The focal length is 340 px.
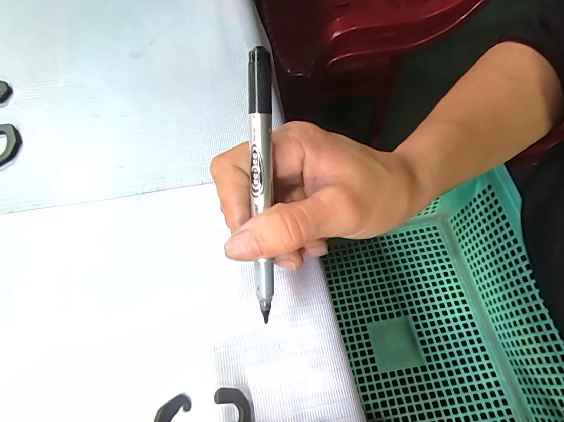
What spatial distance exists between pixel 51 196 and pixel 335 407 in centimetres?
21.1

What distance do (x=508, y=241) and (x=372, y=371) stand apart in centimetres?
17.4

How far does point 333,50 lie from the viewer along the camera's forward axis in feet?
2.048

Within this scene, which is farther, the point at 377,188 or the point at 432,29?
the point at 432,29

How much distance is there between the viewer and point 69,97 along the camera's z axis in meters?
0.257

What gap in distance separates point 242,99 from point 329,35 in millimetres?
436

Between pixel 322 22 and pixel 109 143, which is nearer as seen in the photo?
pixel 109 143

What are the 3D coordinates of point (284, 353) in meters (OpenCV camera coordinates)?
(0.001, 0.076, 0.180)

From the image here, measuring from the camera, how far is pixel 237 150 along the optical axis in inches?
6.08

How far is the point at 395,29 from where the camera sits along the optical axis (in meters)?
0.613

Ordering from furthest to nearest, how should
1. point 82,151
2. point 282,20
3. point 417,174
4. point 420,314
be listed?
point 282,20 → point 420,314 → point 82,151 → point 417,174

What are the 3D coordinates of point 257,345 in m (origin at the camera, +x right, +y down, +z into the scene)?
(-0.013, 0.072, 0.181)

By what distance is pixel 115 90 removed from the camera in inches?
10.34

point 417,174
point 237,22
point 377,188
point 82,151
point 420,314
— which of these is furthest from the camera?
point 420,314

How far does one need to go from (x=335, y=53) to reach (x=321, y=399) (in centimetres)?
60.6

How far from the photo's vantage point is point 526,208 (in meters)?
0.277

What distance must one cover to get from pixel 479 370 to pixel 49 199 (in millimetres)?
389

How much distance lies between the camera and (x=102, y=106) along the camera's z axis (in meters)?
0.252

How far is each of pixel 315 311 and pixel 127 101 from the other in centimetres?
20.5

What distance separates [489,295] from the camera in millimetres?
328

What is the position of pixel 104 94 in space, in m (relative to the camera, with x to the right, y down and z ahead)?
(-0.136, -0.089, 0.259)

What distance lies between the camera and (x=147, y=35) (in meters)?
0.289

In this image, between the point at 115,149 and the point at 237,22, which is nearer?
the point at 115,149
